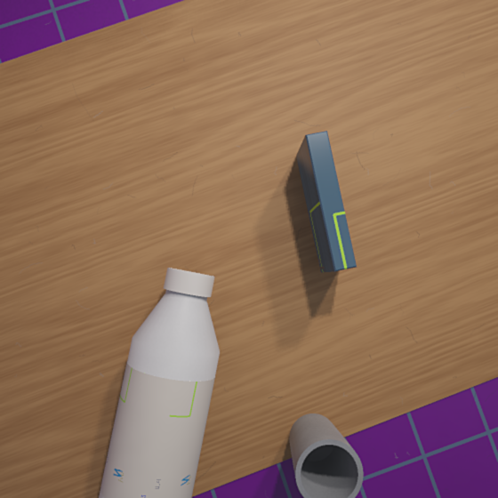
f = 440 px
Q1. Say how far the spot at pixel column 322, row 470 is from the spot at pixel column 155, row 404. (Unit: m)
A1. 0.118 meters.

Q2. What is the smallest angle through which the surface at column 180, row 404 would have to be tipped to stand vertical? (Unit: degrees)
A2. 64 deg.

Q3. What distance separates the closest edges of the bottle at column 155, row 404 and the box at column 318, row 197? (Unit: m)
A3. 0.071 meters.

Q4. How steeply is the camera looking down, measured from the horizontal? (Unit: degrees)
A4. 86 deg.

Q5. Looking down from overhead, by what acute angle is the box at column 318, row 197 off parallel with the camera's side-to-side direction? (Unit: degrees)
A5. 79 deg.

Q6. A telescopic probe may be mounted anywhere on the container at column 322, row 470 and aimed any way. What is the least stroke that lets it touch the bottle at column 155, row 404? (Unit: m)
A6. 0.055 meters.

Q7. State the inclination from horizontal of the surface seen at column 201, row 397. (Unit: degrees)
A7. 55 deg.

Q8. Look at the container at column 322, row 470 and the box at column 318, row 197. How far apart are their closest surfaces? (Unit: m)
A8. 0.093 meters.

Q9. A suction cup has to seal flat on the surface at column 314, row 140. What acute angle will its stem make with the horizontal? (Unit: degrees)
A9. 90 deg.

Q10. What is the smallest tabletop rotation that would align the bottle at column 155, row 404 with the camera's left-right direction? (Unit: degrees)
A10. 79 deg.

